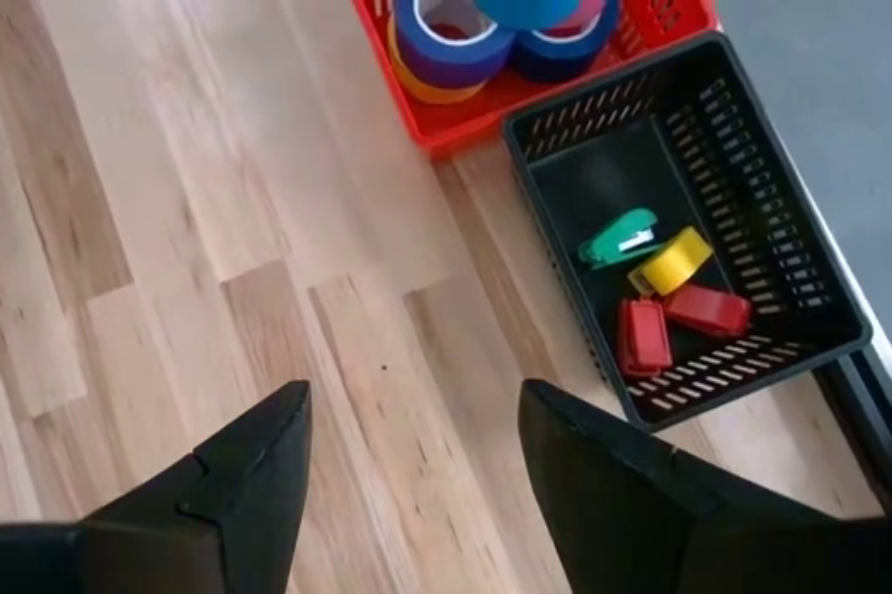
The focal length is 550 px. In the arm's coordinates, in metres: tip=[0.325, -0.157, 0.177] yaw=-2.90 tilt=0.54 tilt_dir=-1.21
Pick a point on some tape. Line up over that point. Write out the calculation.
Tape: at (453, 62)
Going straight down, the gripper lands at: (416, 403)
Offset right in the image: about 0.018 m
Offset up in the image: about 0.160 m
Image right, in the arm's axes = (cos(yaw), sin(yaw)) = (cos(-2.90), sin(-2.90)) = (-0.971, -0.239)
Image up, in the arm's axes = (-sin(yaw), cos(yaw)) = (0.239, -0.971)
Move = offset right * image right + offset up * image up = 0.018 * (-0.971, -0.239) + 0.160 * (0.239, -0.971) = (0.021, -0.160) m
Goal = tip + move = (0.325, -0.157) + (0.021, -0.160) = (0.346, -0.317) m
Distance to move = sqrt(0.021^2 + (-0.160)^2) = 0.161 m
Lined up before the move (within 0.02 m)? 0.161 >= 0.02, so no
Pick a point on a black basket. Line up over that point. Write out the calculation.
Black basket: at (654, 138)
Going straight down, the gripper lands at: (416, 403)
Offset right in the image: about 0.130 m
Offset up in the image: about 0.143 m
Image right, in the arm's axes = (cos(yaw), sin(yaw)) = (cos(-2.90), sin(-2.90)) = (-0.971, -0.239)
Image up, in the arm's axes = (-sin(yaw), cos(yaw)) = (0.239, -0.971)
Move = offset right * image right + offset up * image up = 0.130 * (-0.971, -0.239) + 0.143 * (0.239, -0.971) = (-0.092, -0.170) m
Goal = tip + move = (0.325, -0.157) + (-0.092, -0.170) = (0.233, -0.327) m
Distance to move = sqrt((-0.092)^2 + (-0.170)^2) = 0.193 m
Lined up before the move (within 0.02 m)? 0.193 >= 0.02, so no
